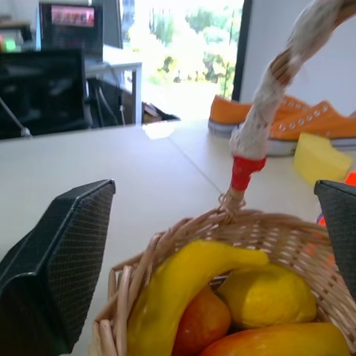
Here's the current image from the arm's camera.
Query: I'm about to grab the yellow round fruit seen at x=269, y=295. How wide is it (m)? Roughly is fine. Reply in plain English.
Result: The yellow round fruit seen at x=269, y=295 is roughly 0.04 metres across.
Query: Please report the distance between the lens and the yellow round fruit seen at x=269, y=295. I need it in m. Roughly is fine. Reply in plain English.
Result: From where the picture was taken, the yellow round fruit seen at x=269, y=295 is about 0.21 metres away.
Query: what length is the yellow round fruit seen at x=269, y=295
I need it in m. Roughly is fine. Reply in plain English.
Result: The actual length of the yellow round fruit seen at x=269, y=295 is close to 0.07 metres.
